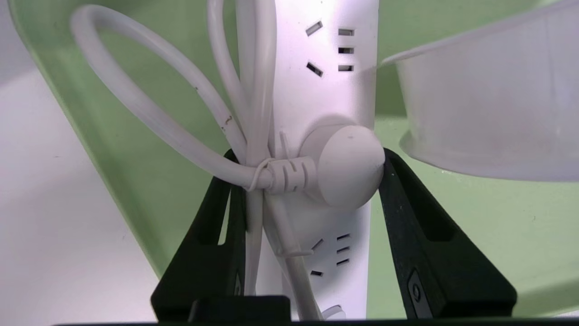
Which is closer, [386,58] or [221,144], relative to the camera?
[386,58]

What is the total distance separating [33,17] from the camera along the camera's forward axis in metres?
0.145

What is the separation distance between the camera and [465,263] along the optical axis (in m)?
0.078

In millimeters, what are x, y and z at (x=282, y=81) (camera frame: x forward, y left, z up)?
(108, 2, 31)

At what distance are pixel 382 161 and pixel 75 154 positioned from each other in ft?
0.555

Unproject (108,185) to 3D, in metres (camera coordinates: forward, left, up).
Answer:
(0.163, 0.101, -0.012)

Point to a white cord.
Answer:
(149, 113)

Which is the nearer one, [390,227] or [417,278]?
[417,278]

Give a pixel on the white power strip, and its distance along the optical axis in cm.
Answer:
[325,90], 11.6 cm

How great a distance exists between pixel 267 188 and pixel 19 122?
0.531 feet

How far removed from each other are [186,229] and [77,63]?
0.349ft

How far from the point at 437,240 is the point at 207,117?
0.394 feet

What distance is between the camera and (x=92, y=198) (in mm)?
174

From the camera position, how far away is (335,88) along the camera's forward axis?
0.387ft

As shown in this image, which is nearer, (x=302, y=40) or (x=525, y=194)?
(x=302, y=40)

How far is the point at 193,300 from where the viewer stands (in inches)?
2.77

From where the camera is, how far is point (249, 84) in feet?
0.369

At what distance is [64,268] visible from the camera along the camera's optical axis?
18.8cm

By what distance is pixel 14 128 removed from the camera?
16.6cm
